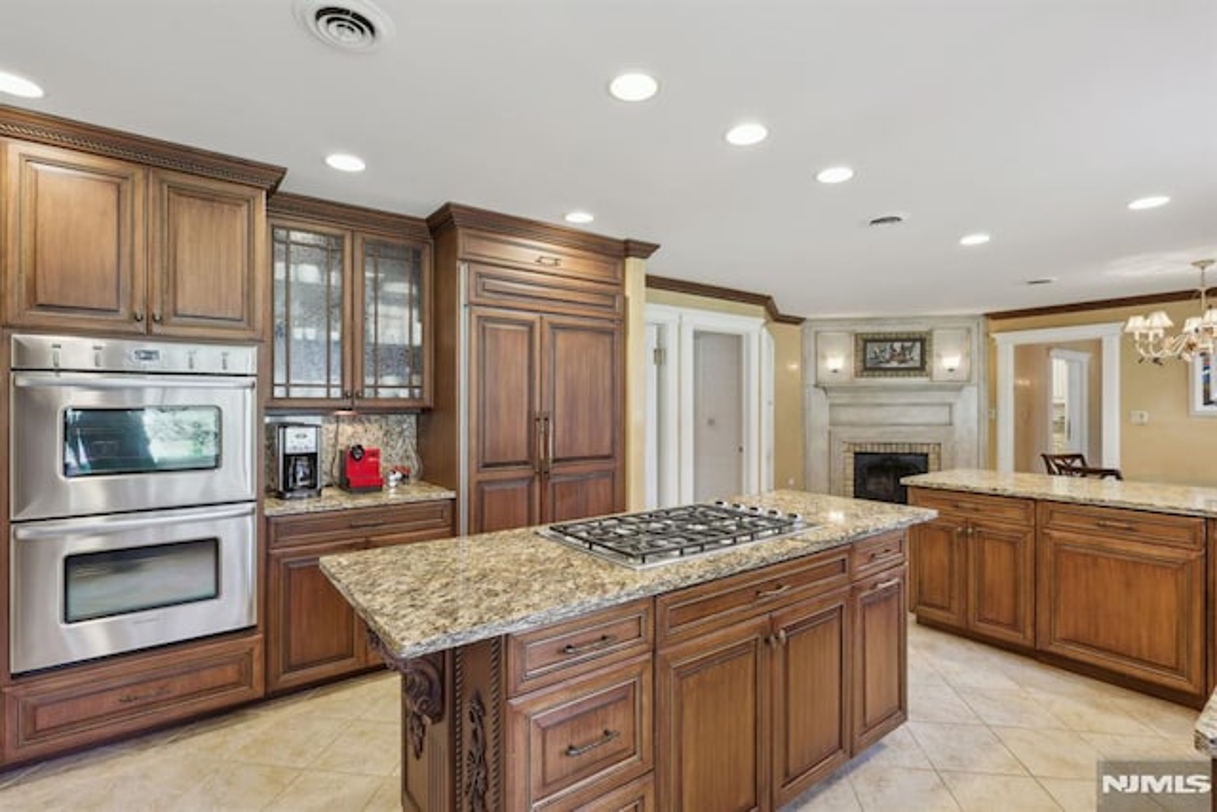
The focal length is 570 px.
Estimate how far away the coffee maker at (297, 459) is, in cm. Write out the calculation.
Endpoints: (297, 422), (297, 497)
Actual size ≈ 38.4 cm
Apparent size = 497 - 422 = 75 px
Distance = focal length × actual size / apparent size = 570 × 38.4 / 75 = 291.8 cm
